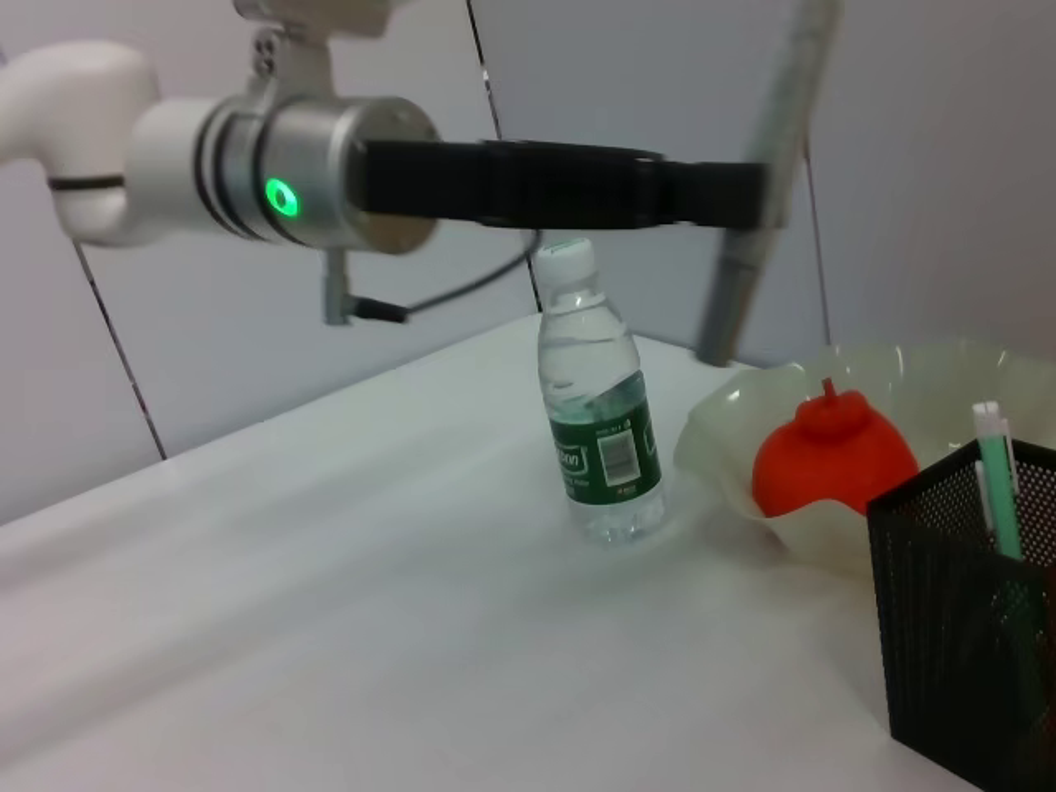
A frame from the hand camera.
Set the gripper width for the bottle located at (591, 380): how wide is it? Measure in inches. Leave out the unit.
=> 2.3
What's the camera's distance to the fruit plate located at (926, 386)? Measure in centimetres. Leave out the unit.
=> 61.3
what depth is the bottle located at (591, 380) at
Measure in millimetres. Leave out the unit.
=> 560
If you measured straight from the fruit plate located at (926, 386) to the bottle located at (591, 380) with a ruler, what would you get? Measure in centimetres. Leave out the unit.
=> 21.3
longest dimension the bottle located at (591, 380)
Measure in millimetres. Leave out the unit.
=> 180
